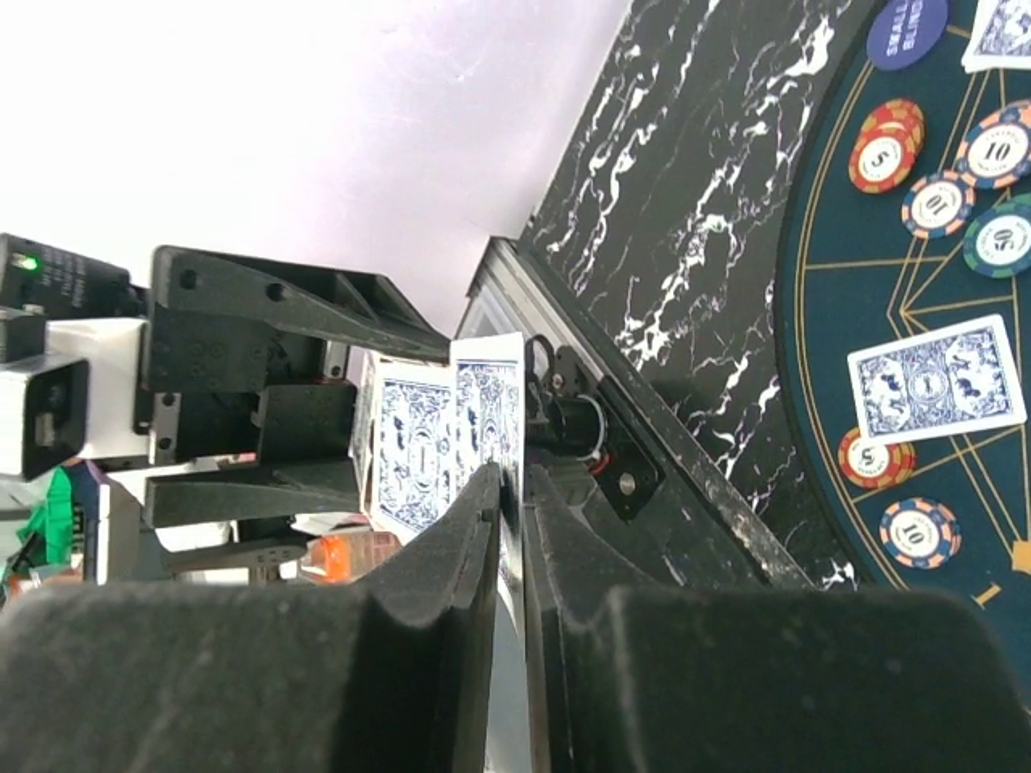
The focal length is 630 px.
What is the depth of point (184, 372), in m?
0.268
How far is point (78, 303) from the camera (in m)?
0.290
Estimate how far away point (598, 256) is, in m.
0.655
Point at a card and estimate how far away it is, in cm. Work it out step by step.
Position in the image: (943, 382)
Edge pixels: (925, 333), (945, 435)
Apparent span = √((945 − 925)² + (435 − 333)²) = 104 px
Physical span ≈ 6.3 cm
Distance = focal length × physical span / apparent span = 630 × 6.3 / 104 = 38.2 cm
